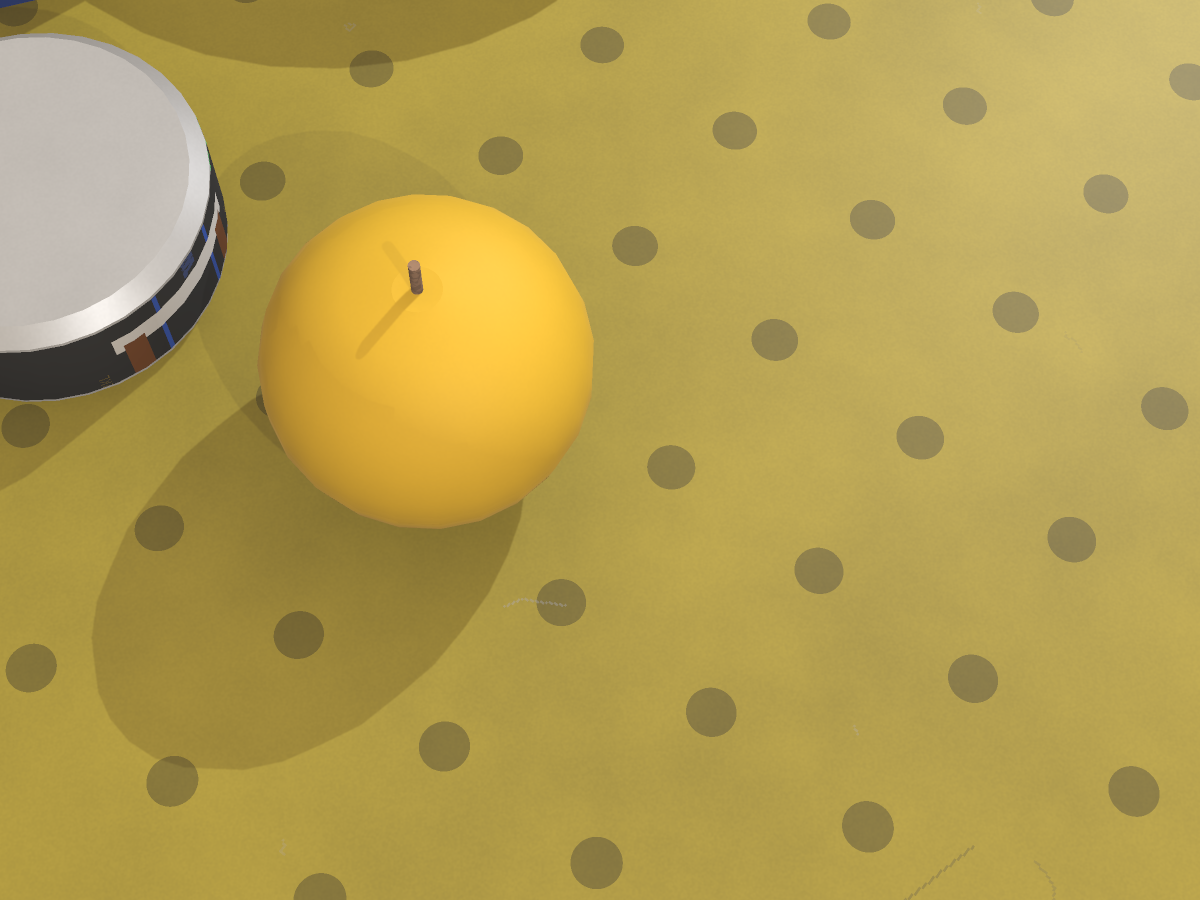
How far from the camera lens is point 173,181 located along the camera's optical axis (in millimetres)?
450

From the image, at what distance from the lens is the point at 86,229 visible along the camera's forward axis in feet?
1.46

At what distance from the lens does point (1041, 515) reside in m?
0.46

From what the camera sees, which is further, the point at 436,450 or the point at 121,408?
the point at 121,408

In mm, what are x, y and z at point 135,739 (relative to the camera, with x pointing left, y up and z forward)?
(103, -64, 434)

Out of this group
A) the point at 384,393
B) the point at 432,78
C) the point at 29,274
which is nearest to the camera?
the point at 384,393

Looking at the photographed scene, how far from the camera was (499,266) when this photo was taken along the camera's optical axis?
1.342ft

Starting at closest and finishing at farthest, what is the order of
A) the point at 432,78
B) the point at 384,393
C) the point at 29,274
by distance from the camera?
the point at 384,393
the point at 29,274
the point at 432,78

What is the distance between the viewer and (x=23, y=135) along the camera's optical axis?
0.45 metres

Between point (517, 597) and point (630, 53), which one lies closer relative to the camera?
point (517, 597)

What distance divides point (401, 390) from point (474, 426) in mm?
17

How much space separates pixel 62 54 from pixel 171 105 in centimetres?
3.0

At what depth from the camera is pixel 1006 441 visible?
0.47m

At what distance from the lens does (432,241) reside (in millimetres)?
409

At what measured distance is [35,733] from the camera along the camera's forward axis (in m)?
0.43

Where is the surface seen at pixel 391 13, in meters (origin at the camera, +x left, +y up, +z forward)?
(0.054, 0.114, 0.511)

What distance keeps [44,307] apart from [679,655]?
162mm

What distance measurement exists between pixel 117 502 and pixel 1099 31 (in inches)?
10.94

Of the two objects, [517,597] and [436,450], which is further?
[517,597]

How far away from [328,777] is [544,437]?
3.56 inches

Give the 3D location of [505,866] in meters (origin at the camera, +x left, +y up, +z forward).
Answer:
(0.020, -0.090, 0.424)

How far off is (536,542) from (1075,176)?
16.8 centimetres

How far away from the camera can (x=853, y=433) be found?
0.47 meters
